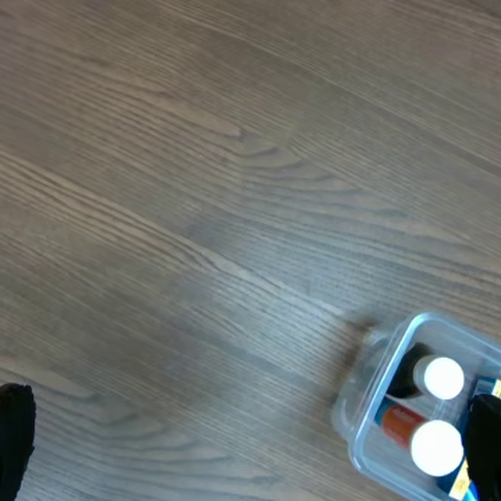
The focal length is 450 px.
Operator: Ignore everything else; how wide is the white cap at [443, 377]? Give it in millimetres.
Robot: 30 mm.
